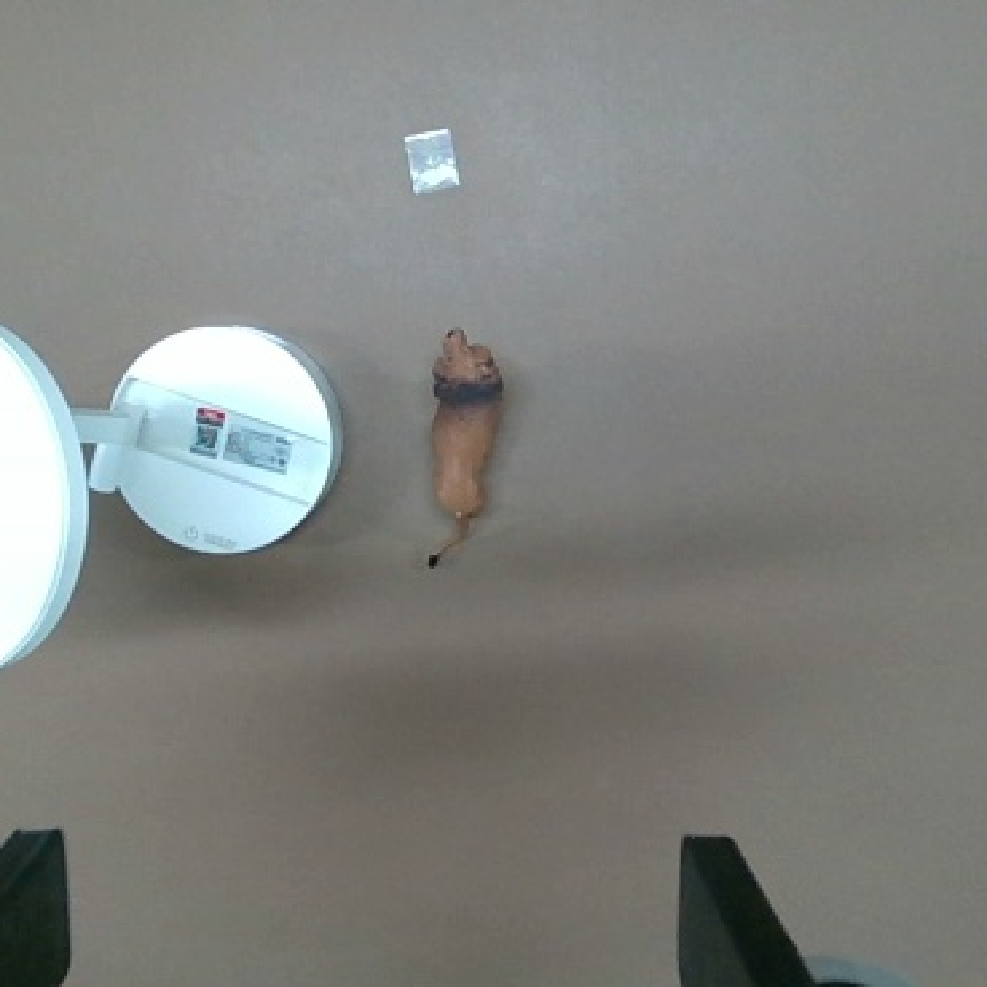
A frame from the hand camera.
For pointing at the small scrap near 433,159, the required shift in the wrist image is up.
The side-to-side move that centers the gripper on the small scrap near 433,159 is 0.005 meters to the right.
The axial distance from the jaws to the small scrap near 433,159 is 0.389 meters.
